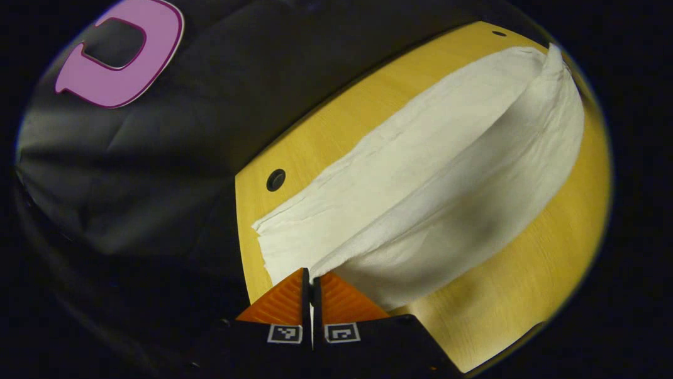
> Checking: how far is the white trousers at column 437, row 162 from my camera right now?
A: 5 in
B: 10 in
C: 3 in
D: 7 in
D
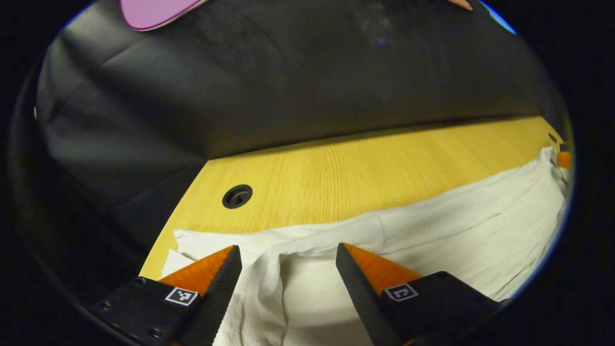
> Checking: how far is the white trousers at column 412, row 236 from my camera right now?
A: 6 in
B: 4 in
A
